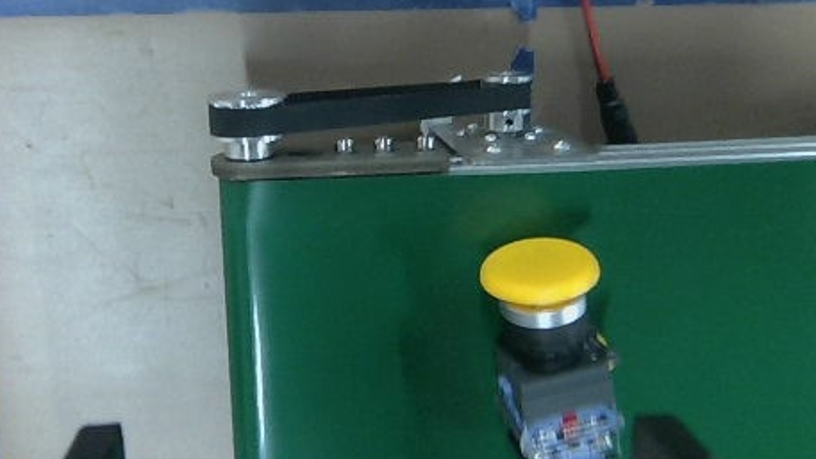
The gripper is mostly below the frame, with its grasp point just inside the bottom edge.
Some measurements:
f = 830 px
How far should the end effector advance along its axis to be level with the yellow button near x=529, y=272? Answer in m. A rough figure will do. 0.12 m in the pointing direction.
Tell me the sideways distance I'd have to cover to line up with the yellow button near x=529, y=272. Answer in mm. 62 mm to the right, more or less.
